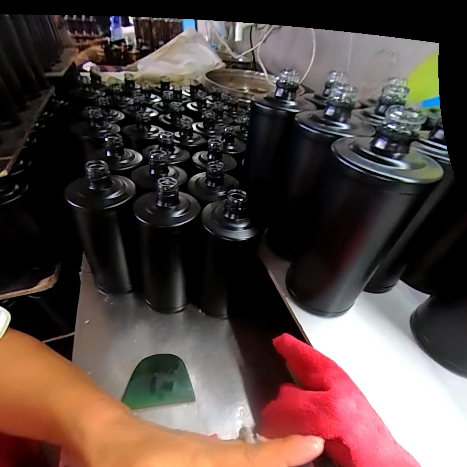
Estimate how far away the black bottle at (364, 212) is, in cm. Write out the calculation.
Edges: (426, 117), (296, 303)
Physical span ≈ 21.9 cm
Apparent span = √((426 - 296)² + (303 - 117)²) = 227 px
Focal length ≈ 250 px
Distance from the camera = focal length · physical span / apparent span = 250 · 21.9 / 227 = 24.1 cm
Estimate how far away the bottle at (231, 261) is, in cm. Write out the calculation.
Edges: (230, 190), (227, 317)
Physical span ≈ 17.4 cm
Apparent span = √((230 - 227)² + (317 - 190)²) = 127 px
Distance from the camera = focal length · physical span / apparent span = 250 · 17.4 / 127 = 34.3 cm
